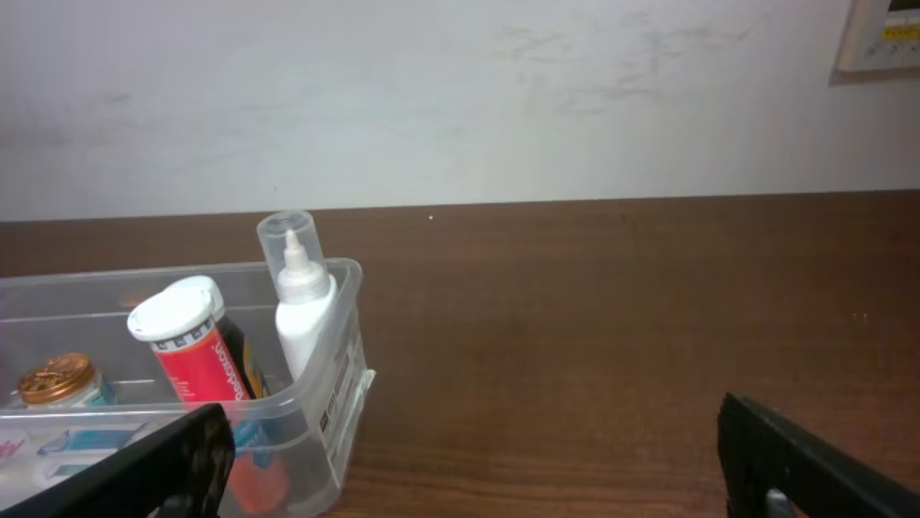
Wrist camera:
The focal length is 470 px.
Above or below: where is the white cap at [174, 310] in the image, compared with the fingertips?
above
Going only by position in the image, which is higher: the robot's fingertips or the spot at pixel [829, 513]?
the robot's fingertips
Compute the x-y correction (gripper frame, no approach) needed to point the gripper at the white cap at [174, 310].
16.1 centimetres to the left, then 6.5 centimetres down
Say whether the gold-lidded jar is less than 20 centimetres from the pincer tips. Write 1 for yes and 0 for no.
0
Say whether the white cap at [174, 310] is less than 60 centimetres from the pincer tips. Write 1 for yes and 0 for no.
1
